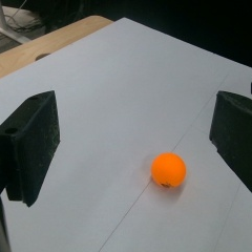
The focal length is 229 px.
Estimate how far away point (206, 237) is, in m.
0.237
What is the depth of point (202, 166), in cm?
29.9
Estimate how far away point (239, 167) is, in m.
0.094
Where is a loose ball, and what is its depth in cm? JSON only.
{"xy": [168, 169], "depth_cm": 24.9}
